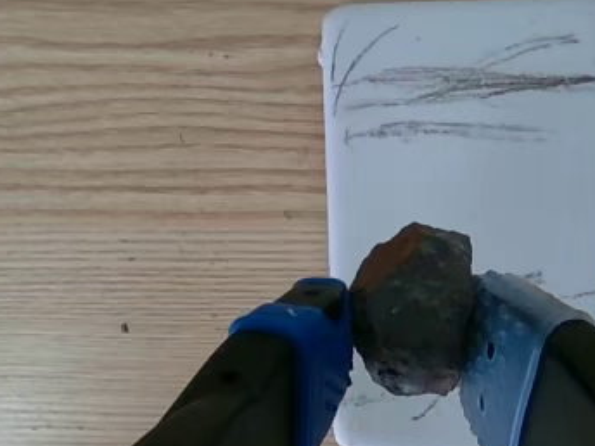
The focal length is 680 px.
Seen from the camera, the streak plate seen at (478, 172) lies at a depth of 14 centimeters.
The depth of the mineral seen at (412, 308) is 12 centimeters.
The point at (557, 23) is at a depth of 14 centimeters.
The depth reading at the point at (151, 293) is 17 centimeters.
